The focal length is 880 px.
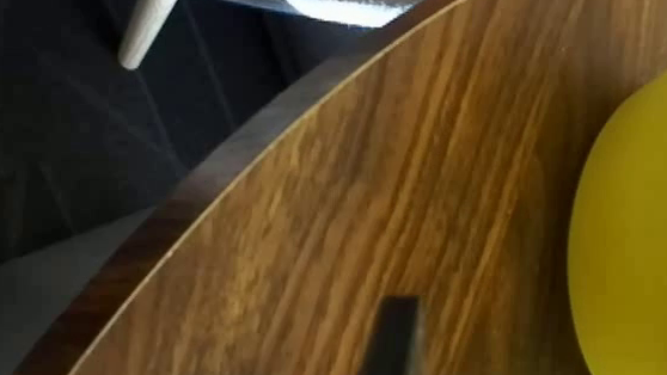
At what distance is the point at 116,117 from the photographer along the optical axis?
1.246 meters

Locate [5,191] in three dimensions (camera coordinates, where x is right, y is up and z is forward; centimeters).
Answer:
(-39.3, -0.7, 117.1)

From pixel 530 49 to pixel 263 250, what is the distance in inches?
4.32

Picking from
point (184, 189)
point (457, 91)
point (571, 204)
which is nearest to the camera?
point (184, 189)

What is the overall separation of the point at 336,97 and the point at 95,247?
0.880 meters

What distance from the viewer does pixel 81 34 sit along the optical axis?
4.030 feet

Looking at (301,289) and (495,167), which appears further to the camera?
(495,167)

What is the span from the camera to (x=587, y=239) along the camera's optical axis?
25.5 cm

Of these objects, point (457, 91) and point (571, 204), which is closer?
point (457, 91)

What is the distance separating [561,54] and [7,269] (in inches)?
35.23

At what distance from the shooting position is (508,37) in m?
0.257

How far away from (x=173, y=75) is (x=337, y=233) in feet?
3.615

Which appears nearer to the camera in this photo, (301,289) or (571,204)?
(301,289)

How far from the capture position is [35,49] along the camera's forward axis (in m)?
1.198

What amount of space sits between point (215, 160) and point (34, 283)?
30.17 inches

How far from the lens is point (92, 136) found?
1228mm

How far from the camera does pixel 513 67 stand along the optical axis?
25.9 cm

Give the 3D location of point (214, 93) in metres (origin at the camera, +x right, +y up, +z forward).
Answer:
(-0.165, 0.134, 1.320)

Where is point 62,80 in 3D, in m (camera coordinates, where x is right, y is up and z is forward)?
(-0.338, 0.136, 1.213)

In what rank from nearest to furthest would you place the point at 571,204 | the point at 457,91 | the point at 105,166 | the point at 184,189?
the point at 184,189
the point at 457,91
the point at 571,204
the point at 105,166

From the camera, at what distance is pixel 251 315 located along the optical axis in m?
0.205

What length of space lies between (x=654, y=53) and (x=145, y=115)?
1.031m

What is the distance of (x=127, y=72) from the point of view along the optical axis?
1.256m
